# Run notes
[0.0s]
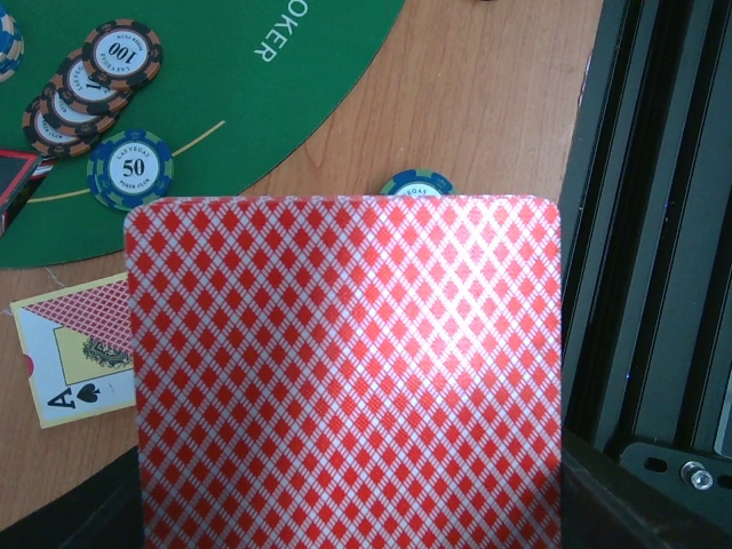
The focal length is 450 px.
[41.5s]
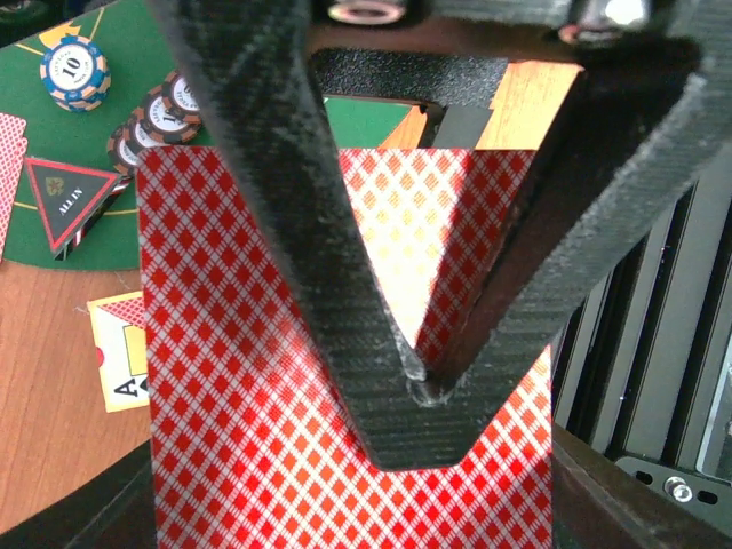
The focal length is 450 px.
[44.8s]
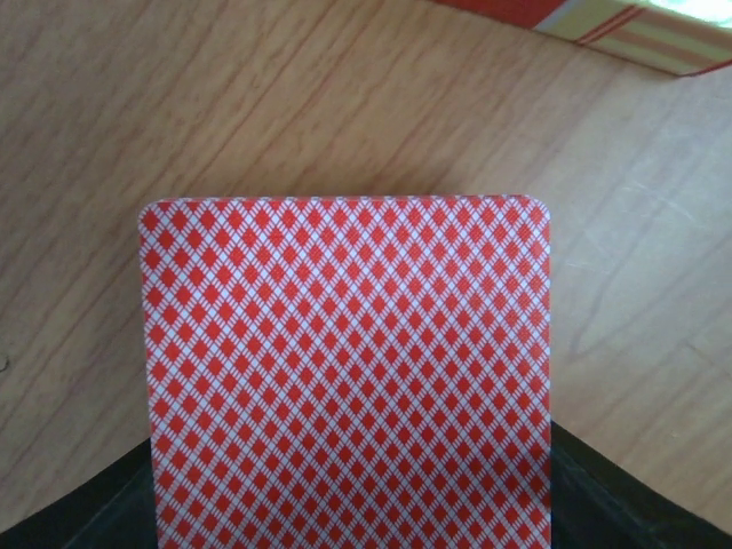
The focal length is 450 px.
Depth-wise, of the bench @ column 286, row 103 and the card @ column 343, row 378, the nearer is the card.
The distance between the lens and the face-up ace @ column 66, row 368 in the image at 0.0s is 8.6 inches.
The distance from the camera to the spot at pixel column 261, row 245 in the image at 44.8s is 2.6 inches.
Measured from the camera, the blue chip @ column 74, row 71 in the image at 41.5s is 10.5 inches away.
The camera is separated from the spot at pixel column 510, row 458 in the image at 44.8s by 2.8 inches.
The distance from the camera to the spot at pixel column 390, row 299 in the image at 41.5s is 2.7 inches.
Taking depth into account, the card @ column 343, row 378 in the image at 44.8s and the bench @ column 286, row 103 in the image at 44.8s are 2.2 inches apart.
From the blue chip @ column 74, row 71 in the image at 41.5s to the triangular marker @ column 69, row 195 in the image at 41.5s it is 2.9 inches.
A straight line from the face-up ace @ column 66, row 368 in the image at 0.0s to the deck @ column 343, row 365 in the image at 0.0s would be 8.4 inches long.
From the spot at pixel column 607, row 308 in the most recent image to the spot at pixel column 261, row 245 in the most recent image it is 3.1 inches.
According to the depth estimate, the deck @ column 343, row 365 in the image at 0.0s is 2.5 inches from the camera.
